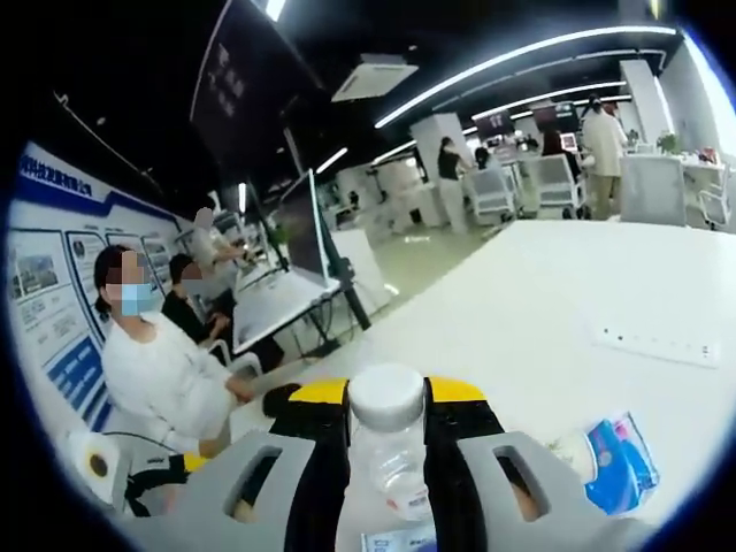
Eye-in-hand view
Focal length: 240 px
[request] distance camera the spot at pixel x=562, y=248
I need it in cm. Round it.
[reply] 56 centimeters
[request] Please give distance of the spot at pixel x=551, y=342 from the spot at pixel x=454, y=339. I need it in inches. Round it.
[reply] 7 inches
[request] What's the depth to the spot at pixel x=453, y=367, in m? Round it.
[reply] 0.37 meters
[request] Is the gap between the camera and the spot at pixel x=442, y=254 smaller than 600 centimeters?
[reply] yes
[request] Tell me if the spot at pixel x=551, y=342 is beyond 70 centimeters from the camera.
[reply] no
